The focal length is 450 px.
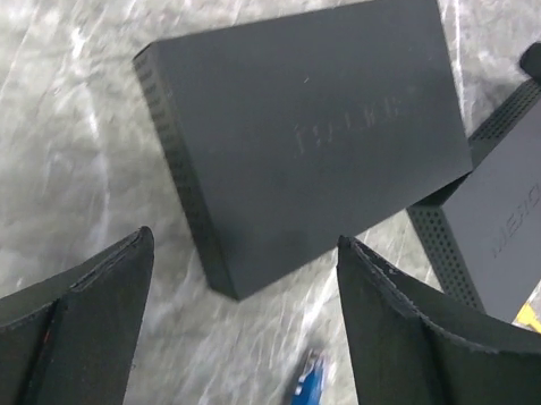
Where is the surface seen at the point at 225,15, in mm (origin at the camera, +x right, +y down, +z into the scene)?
(-20, -81, 189)

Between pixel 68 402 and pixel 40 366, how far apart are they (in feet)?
0.053

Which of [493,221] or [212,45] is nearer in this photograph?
[212,45]

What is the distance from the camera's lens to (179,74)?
153 mm

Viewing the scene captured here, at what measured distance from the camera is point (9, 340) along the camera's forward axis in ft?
0.219

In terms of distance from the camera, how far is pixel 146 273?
14.2cm

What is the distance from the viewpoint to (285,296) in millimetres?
211

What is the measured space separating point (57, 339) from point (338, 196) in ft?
0.440

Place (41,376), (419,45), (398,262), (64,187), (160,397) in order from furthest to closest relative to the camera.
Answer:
(398,262), (419,45), (160,397), (64,187), (41,376)

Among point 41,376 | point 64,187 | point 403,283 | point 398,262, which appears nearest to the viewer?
point 41,376

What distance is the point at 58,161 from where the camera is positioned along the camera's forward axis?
15.5 centimetres

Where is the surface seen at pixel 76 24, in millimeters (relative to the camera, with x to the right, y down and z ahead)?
(-71, -65, 157)

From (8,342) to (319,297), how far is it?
0.558 feet

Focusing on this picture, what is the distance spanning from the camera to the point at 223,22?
189 mm

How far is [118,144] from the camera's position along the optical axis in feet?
0.547

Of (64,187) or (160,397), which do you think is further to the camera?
(160,397)

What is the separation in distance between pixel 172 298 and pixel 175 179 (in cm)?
4.8

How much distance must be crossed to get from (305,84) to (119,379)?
0.419ft

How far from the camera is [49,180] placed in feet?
0.505

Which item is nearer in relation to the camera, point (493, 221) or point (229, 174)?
point (229, 174)

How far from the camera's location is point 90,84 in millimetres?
160

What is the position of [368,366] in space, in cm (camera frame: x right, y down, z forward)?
(2.4, 4.0, 11.0)
